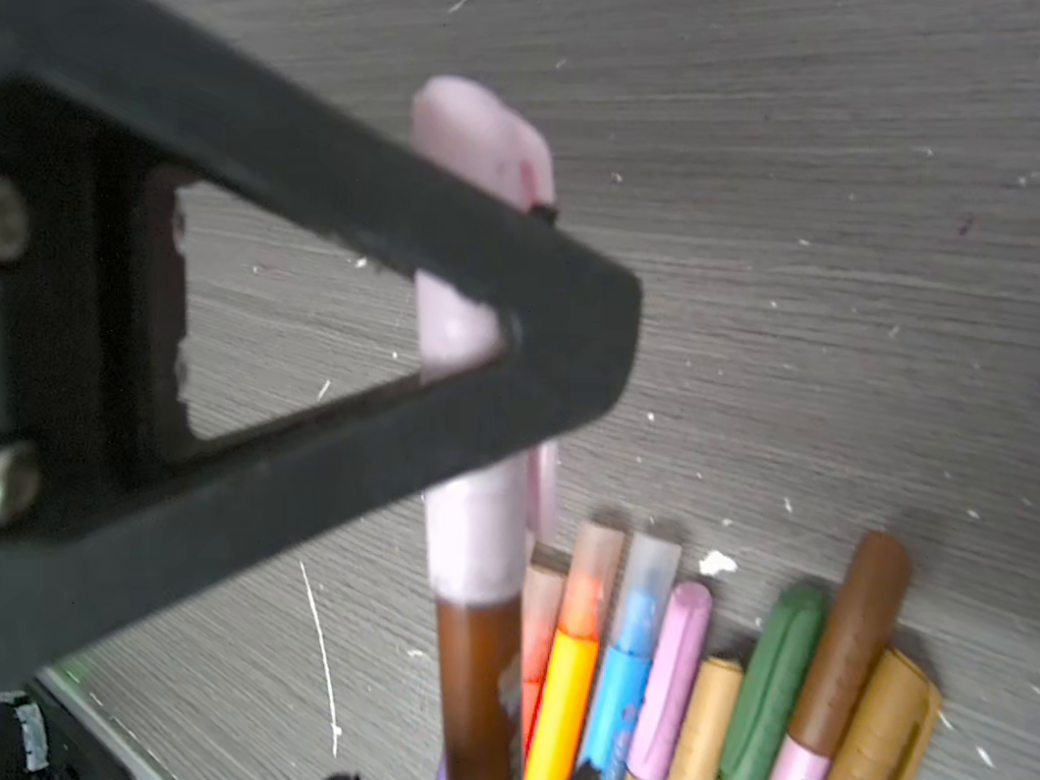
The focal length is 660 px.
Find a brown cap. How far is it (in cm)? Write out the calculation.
Pixel: (871, 593)
Endpoints: (812, 751), (891, 537)
Size in the image = √((891 - 812)² + (751 - 537)²) = 228 px
Actual size ≈ 5.9 cm
Distance = focal length · actual size / size in the image = 660 · 5.9 / 228 = 17.1 cm
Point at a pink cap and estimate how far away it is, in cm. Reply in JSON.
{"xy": [687, 614], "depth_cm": 20.0}
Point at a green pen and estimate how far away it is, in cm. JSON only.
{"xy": [884, 746], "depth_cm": 17.4}
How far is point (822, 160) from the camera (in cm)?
20.5
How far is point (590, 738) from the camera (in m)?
0.215
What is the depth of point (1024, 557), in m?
0.171
